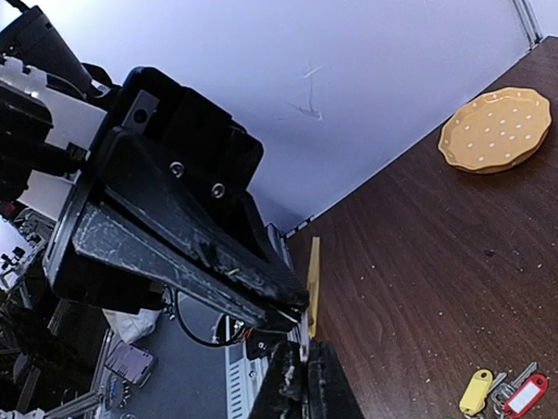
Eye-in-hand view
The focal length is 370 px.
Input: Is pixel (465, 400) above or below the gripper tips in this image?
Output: Pixel (465, 400) appears below the gripper tips in the image.
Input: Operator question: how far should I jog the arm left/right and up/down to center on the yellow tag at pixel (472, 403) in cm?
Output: 16.3 centimeters right and 23.4 centimeters down in the gripper frame.
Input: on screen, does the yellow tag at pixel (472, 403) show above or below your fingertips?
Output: In the photo, the yellow tag at pixel (472, 403) is below the fingertips.
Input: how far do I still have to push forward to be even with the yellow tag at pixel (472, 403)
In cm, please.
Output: About 9.5 centimeters, forward only.
